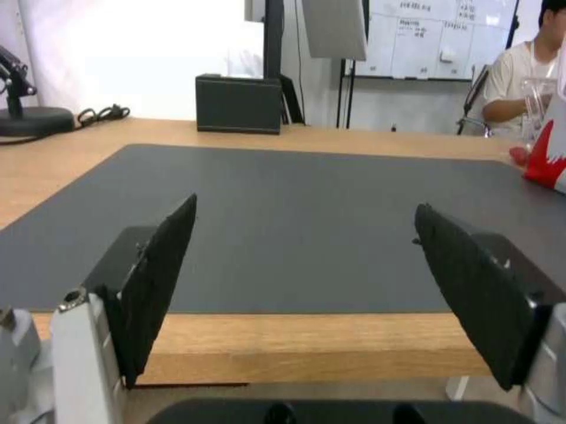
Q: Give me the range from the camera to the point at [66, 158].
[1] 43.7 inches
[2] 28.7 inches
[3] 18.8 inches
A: 3
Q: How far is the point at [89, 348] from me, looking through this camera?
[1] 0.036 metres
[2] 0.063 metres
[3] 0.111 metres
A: 2
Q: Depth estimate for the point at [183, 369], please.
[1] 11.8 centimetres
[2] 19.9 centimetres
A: 2
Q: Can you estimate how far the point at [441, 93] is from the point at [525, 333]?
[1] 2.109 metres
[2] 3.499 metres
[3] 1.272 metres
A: 2
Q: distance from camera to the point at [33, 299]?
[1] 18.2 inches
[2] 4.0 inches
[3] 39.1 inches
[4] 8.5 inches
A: 4
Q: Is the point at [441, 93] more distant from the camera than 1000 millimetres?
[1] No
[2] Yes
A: 2
